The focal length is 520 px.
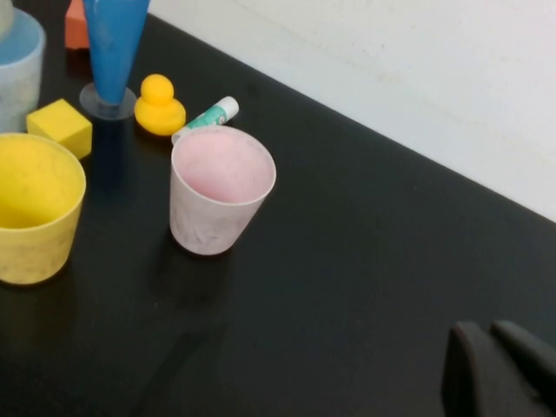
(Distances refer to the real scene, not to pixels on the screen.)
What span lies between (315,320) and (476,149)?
1.083 ft

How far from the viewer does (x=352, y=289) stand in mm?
495

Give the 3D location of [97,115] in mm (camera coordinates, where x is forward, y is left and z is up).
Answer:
(528, 173, 100)

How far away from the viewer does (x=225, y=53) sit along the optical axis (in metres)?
0.673

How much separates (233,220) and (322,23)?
31.5 cm

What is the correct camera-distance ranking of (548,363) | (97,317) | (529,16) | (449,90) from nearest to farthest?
(548,363), (97,317), (529,16), (449,90)

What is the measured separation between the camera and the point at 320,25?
0.618 metres

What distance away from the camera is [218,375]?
403 millimetres

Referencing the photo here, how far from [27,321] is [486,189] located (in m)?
0.532

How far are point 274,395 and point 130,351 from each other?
0.115 m

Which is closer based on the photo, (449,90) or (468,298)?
(468,298)

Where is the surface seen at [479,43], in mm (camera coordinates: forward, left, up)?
(565, -222, 184)

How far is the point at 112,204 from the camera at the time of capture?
467mm

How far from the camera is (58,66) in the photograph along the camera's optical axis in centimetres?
55.6

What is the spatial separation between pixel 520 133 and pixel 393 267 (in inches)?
9.36

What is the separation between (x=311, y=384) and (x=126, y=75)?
13.34 inches

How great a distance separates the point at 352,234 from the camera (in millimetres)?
538

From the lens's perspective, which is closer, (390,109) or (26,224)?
(26,224)

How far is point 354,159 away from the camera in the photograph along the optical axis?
614 millimetres

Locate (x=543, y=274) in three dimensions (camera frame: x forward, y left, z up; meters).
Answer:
(0.594, -0.305, -0.068)

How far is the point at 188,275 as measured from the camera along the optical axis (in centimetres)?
44.7

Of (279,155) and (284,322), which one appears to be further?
(279,155)

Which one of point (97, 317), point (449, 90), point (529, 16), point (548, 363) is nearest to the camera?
point (548, 363)
